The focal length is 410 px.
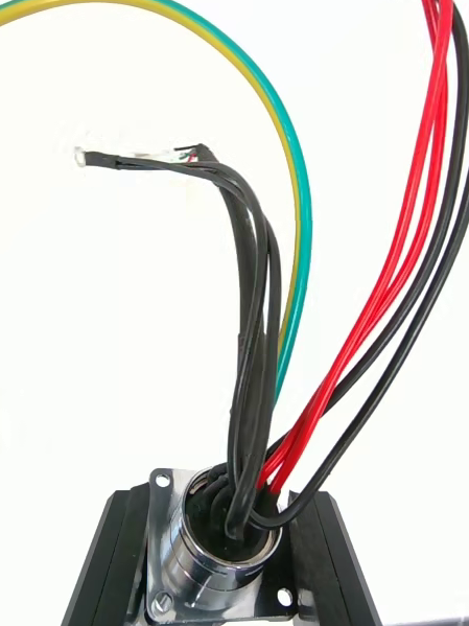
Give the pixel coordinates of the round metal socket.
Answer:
(218,556)

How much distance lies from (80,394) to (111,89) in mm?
169

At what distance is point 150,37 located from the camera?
6.12 inches

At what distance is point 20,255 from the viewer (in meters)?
0.216

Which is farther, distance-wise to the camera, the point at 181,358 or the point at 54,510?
the point at 54,510

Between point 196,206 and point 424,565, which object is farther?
point 424,565

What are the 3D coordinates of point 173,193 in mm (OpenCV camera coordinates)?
(-26, -52, 179)

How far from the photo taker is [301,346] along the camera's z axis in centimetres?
19.7

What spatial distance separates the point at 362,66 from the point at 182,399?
0.580 ft

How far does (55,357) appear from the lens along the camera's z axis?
0.241 m

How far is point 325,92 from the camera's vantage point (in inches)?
5.91

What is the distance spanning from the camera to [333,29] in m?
0.142

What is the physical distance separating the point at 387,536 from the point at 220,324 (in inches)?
6.24

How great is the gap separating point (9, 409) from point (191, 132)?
21.6cm

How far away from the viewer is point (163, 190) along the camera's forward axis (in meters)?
0.180

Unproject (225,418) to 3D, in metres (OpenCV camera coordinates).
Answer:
(-0.005, 0.059, 0.227)

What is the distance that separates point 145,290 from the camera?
0.674ft
